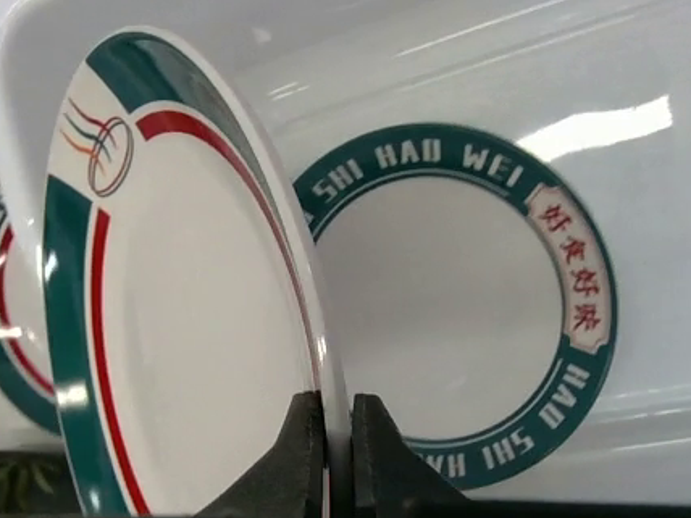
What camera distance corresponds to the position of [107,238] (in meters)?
0.23

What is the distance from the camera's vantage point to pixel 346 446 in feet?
0.38

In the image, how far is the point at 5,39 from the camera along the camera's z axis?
26.4 cm

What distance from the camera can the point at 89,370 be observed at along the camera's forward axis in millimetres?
246

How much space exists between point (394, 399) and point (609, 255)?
14.0cm

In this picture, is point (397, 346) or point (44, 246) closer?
point (44, 246)

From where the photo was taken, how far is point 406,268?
35.6 cm

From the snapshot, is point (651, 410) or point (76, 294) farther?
point (651, 410)

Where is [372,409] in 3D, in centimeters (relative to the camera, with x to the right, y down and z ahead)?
(0.6, 3.1, 13.0)

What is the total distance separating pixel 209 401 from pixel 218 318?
0.102ft

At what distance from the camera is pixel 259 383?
191 mm

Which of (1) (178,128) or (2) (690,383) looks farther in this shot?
(2) (690,383)

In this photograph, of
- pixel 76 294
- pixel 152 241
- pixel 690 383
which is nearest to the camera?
pixel 152 241

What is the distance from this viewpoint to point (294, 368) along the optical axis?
17.7 cm

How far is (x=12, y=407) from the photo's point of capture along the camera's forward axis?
1.521 ft

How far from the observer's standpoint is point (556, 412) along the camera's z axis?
334 mm

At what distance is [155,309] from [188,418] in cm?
4.0

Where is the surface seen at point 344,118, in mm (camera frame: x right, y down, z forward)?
(0, -79, 367)

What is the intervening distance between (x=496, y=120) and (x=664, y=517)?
32.7 cm

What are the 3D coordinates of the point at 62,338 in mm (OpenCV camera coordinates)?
(-113, 32, 250)

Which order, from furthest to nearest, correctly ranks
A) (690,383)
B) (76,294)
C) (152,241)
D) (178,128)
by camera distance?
(690,383)
(76,294)
(152,241)
(178,128)

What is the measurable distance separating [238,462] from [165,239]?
77 millimetres

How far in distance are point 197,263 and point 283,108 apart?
0.20 metres
